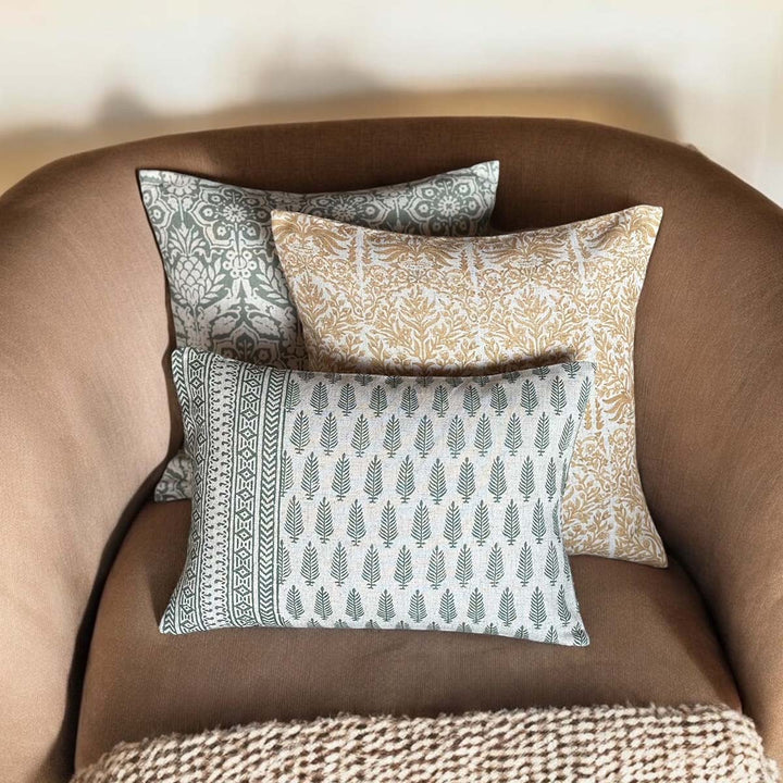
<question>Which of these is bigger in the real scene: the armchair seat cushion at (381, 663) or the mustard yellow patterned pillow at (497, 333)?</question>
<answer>the armchair seat cushion</answer>
